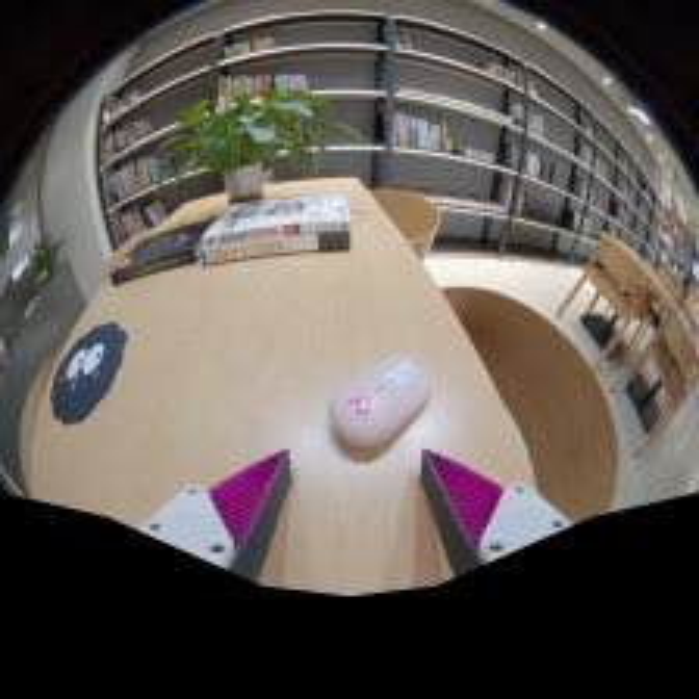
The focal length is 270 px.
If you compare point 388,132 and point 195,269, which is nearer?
point 195,269

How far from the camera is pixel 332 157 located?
1635 millimetres

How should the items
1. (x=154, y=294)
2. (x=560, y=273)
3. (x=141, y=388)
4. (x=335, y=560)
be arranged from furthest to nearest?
1. (x=560, y=273)
2. (x=154, y=294)
3. (x=141, y=388)
4. (x=335, y=560)

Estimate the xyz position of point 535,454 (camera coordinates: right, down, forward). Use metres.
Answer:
(0.303, 0.173, 0.345)

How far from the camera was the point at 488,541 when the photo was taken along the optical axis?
63 mm

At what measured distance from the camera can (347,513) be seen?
177 mm

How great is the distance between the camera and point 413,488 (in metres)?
0.19

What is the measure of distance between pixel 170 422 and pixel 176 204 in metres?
2.31

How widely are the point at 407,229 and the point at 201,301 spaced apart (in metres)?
0.69

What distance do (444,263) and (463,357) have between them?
1894mm

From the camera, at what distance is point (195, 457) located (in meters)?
0.20

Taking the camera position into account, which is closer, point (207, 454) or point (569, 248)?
point (207, 454)

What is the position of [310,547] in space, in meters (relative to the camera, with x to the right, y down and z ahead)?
(-0.029, 0.144, 0.157)

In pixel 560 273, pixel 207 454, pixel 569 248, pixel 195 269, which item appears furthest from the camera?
pixel 569 248

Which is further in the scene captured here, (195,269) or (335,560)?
(195,269)

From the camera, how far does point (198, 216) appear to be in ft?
2.17

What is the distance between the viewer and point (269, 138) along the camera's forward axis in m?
0.37

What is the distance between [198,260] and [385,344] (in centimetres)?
39.0

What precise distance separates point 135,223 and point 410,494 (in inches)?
97.47

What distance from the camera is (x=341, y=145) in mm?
1419

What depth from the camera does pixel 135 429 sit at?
0.684ft

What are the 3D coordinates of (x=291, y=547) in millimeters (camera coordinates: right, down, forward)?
(-43, 145, 155)

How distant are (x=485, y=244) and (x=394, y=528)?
101.56 inches
